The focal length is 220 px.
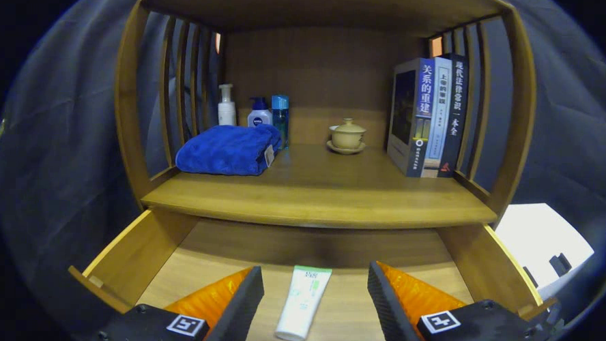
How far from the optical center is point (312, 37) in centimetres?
51.8

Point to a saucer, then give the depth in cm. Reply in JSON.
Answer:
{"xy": [346, 151], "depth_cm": 52.6}

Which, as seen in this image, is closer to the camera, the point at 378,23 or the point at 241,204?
the point at 241,204

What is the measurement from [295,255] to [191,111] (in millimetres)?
421

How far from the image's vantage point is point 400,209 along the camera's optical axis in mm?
292

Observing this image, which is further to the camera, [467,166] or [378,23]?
[378,23]

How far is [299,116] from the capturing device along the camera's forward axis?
611 millimetres

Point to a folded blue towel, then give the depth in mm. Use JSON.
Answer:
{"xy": [227, 149], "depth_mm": 392}

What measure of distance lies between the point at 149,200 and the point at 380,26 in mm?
704

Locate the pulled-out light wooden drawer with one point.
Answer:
(127, 254)

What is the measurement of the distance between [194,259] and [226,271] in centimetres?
7.5

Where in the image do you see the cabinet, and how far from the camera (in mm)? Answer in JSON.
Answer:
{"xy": [317, 196], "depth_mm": 333}

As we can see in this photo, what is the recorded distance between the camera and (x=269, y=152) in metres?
0.457

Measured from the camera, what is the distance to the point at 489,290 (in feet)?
0.614

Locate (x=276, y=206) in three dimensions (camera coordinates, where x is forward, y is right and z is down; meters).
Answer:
(0.304, -0.037, 0.058)

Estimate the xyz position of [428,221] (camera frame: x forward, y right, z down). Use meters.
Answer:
(0.259, 0.167, 0.077)

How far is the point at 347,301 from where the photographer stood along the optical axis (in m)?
0.264

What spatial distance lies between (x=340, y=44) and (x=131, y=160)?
58.2 centimetres

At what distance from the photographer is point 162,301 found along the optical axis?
0.786ft

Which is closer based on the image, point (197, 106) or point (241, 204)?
point (241, 204)

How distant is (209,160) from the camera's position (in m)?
0.391
